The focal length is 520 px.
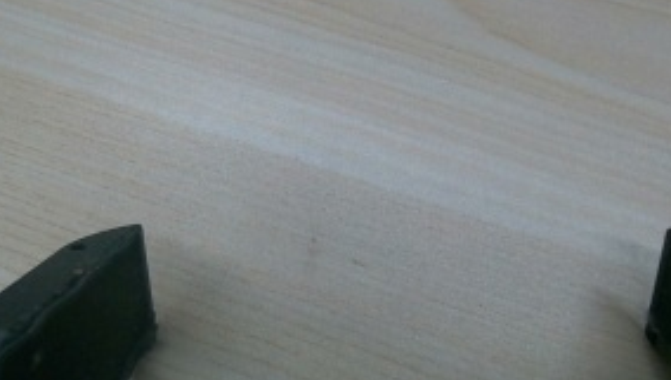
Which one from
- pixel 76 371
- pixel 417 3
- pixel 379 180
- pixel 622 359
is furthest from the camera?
pixel 417 3

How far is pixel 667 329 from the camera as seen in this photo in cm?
8.1

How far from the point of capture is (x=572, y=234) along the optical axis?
0.112m

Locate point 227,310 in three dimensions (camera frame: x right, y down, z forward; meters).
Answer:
(-0.022, 0.025, 0.106)

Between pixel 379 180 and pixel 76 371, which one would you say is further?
pixel 379 180

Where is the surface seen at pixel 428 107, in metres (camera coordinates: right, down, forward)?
(0.023, -0.020, 0.128)

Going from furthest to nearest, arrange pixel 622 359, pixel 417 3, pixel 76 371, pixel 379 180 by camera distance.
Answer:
pixel 417 3, pixel 379 180, pixel 622 359, pixel 76 371

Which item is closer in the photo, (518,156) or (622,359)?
(622,359)

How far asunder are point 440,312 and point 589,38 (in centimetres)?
8.7

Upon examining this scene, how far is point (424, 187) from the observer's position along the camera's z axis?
0.118 m

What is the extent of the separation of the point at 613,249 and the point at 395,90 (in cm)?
6.3

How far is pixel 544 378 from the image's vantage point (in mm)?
98

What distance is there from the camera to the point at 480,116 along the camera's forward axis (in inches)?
4.97

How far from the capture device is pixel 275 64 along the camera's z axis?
13.5 centimetres

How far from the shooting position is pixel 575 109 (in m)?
0.127

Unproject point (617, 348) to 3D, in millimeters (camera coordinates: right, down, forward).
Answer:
(57, 32, 100)

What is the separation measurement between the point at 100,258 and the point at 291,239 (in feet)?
0.153

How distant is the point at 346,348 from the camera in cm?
10.2

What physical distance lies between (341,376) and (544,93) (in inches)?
3.36

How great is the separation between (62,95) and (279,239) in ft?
0.225

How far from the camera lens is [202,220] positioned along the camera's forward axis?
0.115m

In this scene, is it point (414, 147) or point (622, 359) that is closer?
point (622, 359)
